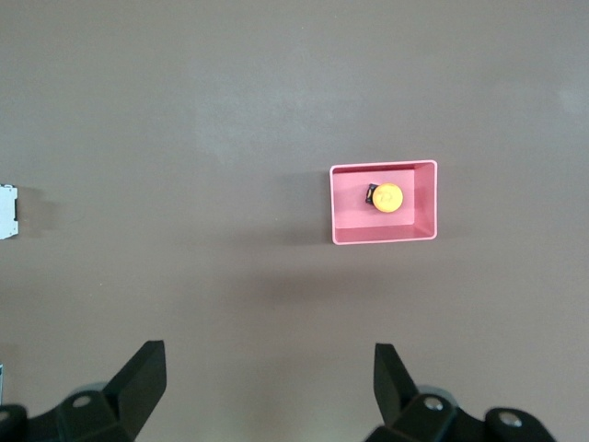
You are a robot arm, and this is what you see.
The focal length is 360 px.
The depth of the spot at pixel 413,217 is 55.6 cm.
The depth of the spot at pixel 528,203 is 55.3 cm.
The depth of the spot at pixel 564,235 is 56.2 cm.
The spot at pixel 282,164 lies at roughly 54.3 cm from the camera.
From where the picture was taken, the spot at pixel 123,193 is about 54.9 cm away.
